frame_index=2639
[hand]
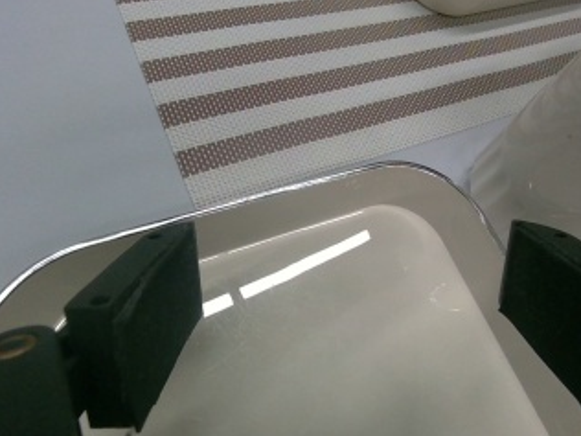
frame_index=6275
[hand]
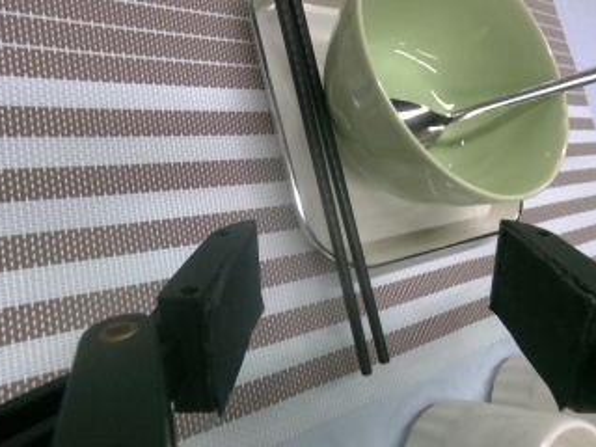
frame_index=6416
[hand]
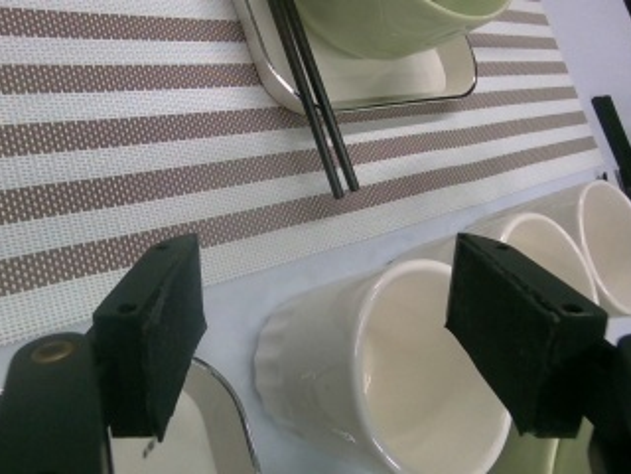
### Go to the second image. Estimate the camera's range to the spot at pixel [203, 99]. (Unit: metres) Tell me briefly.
0.178 meters.

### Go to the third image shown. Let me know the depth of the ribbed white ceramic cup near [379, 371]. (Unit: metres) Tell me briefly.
Roughly 0.183 meters.

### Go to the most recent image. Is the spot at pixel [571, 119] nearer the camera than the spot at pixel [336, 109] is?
no

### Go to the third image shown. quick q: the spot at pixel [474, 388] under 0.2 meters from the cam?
yes

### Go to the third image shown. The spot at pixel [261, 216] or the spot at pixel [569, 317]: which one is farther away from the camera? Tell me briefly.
Probably the spot at pixel [261, 216].

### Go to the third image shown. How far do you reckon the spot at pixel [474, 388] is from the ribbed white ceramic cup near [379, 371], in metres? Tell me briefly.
Close to 0.047 meters.

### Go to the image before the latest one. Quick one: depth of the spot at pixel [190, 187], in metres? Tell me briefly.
Maybe 0.167 meters.

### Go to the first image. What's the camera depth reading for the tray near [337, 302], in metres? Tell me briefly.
Somewhere near 0.138 meters.

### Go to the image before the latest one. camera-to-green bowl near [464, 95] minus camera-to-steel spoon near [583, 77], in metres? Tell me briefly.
Approximately 0.036 meters.

